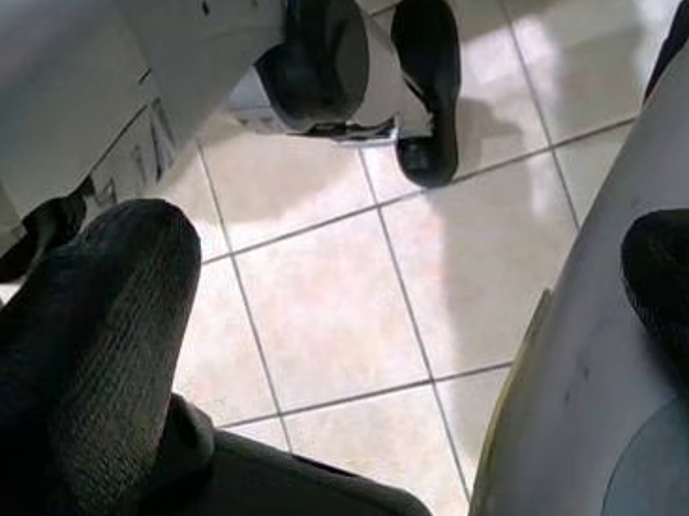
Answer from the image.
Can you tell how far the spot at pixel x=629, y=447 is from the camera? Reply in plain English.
Around 0.098 meters.
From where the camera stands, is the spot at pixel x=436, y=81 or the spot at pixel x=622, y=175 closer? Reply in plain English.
The spot at pixel x=622, y=175, I think.
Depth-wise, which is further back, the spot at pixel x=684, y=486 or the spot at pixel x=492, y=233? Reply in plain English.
The spot at pixel x=492, y=233, I'd say.
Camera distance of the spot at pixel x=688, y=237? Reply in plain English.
Depth: 0.089 meters.
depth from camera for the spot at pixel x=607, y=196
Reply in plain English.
Estimated at 0.126 meters.
